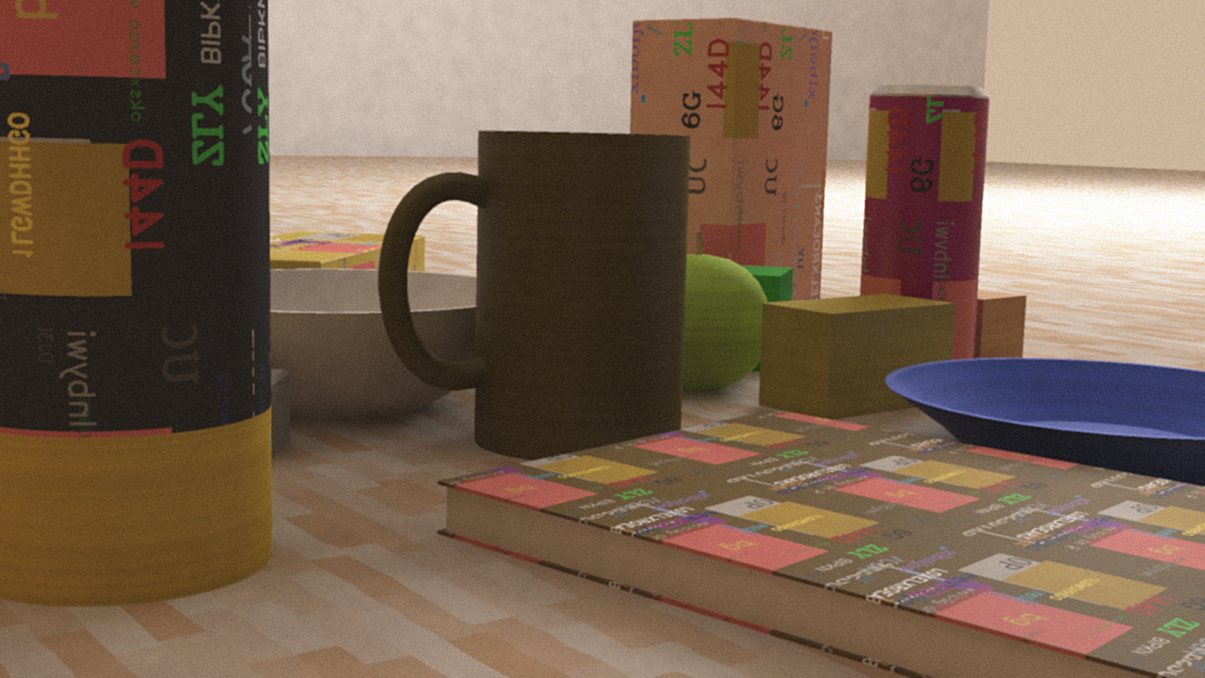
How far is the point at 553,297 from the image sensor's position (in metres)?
0.494

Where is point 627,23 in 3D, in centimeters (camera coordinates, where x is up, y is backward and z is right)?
(105.3, -494.6, 8.3)

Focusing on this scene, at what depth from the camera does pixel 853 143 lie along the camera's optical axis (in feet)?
18.481

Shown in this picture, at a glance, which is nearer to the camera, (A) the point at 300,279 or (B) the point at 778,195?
(A) the point at 300,279

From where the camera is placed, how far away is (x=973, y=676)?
304 millimetres

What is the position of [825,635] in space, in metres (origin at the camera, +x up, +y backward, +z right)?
(-0.065, -0.328, 0.049)

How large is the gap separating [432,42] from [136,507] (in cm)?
431.1

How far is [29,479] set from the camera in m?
0.341

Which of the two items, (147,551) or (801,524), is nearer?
(147,551)

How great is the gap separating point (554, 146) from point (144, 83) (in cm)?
17.8

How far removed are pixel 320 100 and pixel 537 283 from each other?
156.93 inches

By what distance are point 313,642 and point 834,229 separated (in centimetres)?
143.6

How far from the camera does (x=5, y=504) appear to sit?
344mm

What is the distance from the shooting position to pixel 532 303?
497 millimetres

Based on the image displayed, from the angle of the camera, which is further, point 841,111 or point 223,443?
point 841,111

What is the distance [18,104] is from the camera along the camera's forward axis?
0.328 m

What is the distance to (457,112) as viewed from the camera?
15.130 feet
